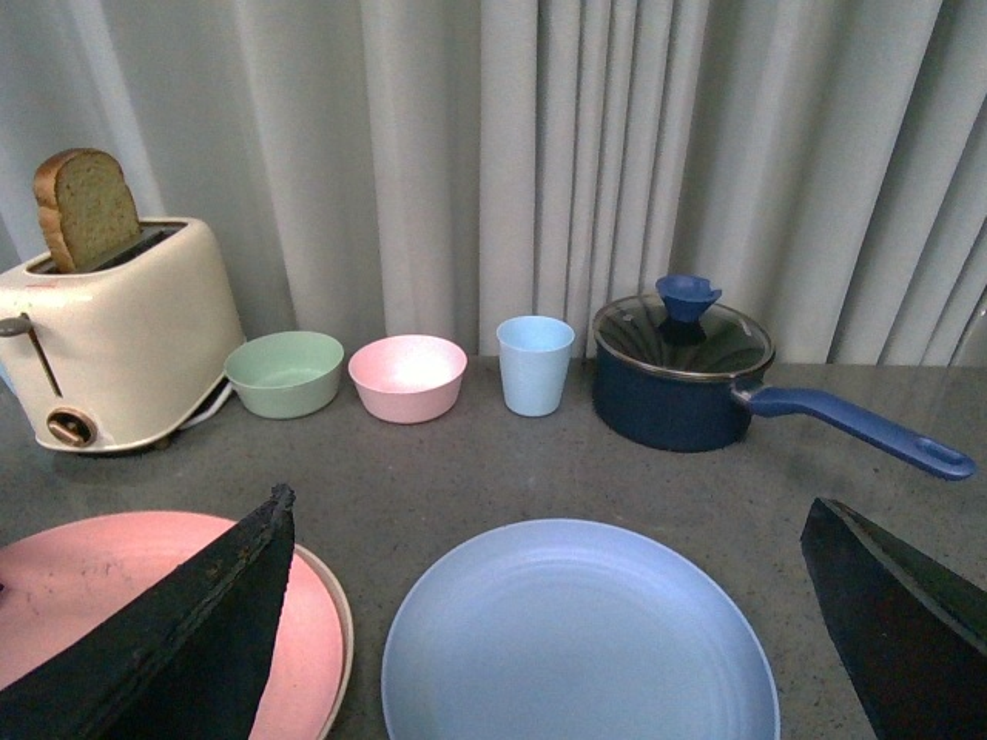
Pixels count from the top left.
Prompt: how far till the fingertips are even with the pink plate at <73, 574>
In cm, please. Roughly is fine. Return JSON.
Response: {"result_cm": 21}

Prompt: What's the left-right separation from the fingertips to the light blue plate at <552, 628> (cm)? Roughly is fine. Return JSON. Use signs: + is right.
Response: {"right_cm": 3}

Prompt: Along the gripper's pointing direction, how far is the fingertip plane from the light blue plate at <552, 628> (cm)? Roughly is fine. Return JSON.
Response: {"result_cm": 19}

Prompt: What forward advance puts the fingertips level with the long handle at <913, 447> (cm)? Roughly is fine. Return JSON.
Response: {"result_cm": 27}

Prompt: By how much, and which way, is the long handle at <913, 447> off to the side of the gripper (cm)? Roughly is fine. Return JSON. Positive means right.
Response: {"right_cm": 28}

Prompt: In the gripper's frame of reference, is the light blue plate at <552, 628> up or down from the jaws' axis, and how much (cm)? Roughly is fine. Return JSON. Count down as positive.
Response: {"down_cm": 27}

